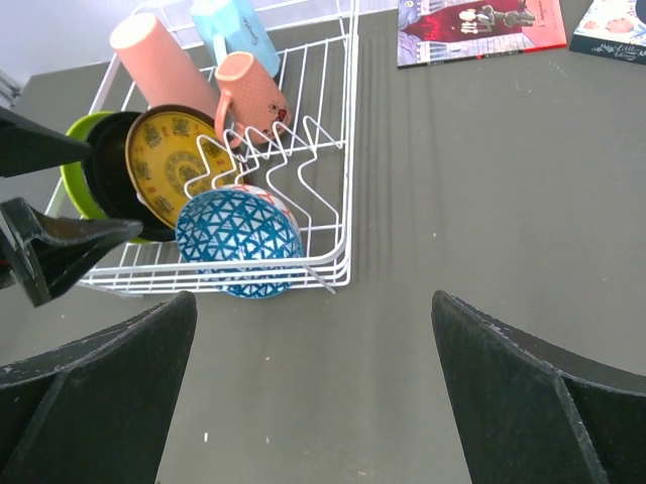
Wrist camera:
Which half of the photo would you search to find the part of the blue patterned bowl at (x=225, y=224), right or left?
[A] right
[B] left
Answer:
B
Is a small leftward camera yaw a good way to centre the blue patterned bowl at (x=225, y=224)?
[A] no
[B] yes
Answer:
B
